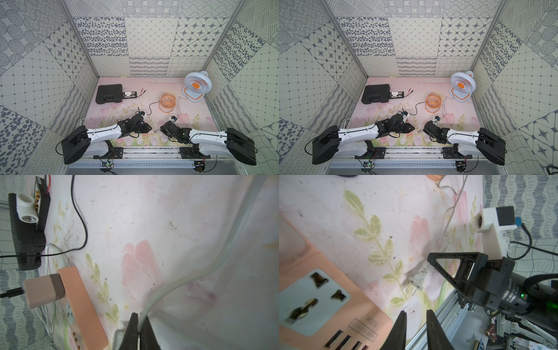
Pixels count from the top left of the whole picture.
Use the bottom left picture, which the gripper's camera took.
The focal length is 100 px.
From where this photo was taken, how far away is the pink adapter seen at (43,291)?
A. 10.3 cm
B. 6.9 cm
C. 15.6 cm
C. 15.6 cm
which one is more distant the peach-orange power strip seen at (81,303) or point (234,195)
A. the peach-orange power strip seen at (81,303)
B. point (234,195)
A. the peach-orange power strip seen at (81,303)
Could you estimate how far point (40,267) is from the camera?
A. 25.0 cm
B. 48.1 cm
B. 48.1 cm
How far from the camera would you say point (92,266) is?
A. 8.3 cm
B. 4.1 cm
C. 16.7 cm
C. 16.7 cm
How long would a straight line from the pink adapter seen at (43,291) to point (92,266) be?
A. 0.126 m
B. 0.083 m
B. 0.083 m
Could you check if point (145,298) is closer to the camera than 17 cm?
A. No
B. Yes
B. Yes
